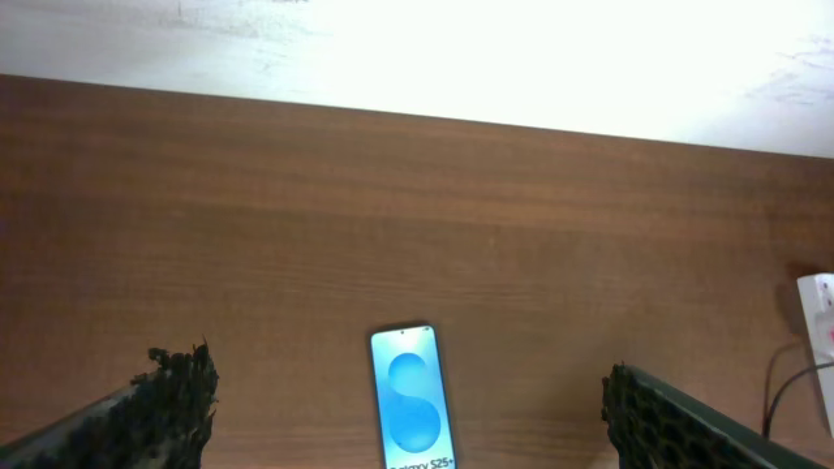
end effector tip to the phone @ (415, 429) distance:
395 mm
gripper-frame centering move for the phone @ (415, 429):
left 3 mm; down 312 mm
